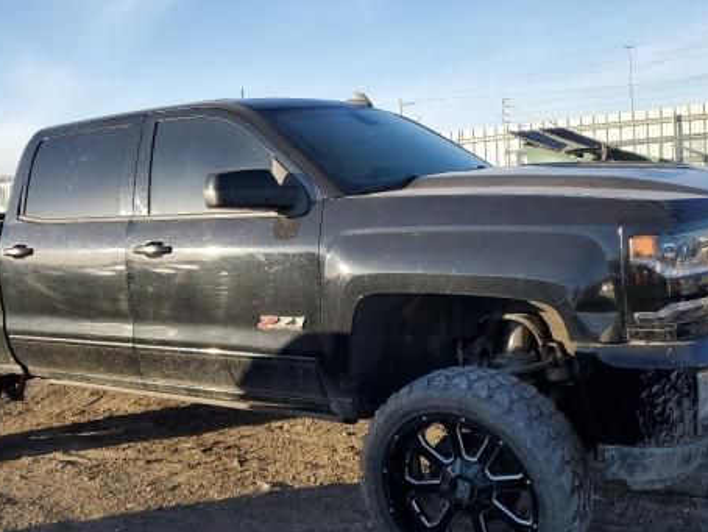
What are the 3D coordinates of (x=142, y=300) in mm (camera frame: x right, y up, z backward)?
(-1052, -170, -3882)

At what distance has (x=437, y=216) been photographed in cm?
309

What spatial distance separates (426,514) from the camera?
10.3 feet

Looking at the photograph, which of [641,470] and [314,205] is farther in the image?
[314,205]

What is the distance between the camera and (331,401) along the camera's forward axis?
3437mm

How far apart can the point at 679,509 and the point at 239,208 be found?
7.86 feet

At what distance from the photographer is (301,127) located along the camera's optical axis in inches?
150

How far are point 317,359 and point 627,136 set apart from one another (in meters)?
22.1

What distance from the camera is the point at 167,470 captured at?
448cm

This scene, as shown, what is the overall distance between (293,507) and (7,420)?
3067mm

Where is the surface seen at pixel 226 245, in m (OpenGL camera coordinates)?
(-0.58, 0.09, -3.57)

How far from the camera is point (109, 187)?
13.7 feet

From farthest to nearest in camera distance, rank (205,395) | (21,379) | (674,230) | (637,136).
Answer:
(637,136)
(21,379)
(205,395)
(674,230)

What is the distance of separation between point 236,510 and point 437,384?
4.84 feet

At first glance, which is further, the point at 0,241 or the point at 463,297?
the point at 0,241

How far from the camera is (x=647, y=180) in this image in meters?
3.05

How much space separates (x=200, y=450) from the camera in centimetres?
481

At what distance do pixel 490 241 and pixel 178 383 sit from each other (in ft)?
6.00

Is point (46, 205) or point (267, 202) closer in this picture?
point (267, 202)

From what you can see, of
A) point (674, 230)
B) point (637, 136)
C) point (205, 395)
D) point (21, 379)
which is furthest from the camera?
point (637, 136)

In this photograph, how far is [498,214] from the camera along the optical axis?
2966 mm

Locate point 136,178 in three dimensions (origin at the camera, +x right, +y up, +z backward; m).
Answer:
(-1.14, 0.46, -4.08)

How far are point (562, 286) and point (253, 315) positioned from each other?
140 centimetres
